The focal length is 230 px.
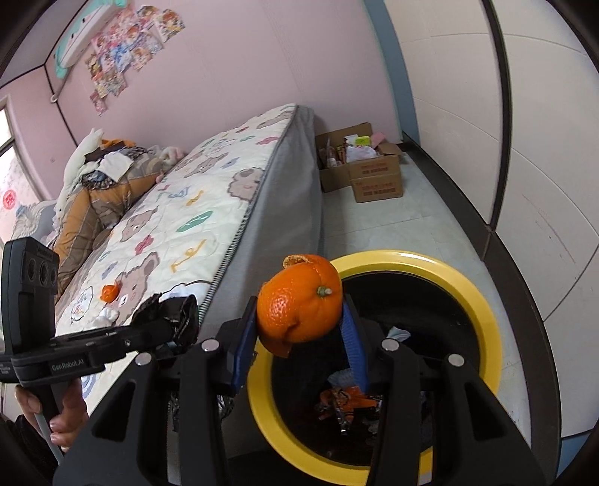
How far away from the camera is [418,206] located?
43.58 inches

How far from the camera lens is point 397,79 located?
3.414 feet

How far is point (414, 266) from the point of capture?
25.8 centimetres

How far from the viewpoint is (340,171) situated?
1.37m

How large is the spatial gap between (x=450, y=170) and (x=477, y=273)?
1.547ft

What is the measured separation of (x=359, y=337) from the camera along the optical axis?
3.37 inches

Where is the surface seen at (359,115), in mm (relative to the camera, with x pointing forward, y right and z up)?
(1429, 418, 910)

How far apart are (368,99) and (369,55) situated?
0.34 m

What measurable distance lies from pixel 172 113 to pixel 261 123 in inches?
37.05

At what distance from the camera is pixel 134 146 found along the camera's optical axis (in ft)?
4.38

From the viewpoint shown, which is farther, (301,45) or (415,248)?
(301,45)

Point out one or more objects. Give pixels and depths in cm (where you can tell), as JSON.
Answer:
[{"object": "orange peel", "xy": [299, 303], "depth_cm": 10.0}, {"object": "white tissue", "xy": [106, 314]}]

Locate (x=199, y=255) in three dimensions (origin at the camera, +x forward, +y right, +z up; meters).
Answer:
(0.379, -0.180, -0.023)

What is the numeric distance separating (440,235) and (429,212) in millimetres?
172

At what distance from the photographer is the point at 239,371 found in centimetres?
7.0

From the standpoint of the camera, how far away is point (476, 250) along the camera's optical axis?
0.77 meters

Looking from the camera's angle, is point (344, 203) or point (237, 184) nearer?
point (237, 184)

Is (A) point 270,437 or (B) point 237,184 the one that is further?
(B) point 237,184
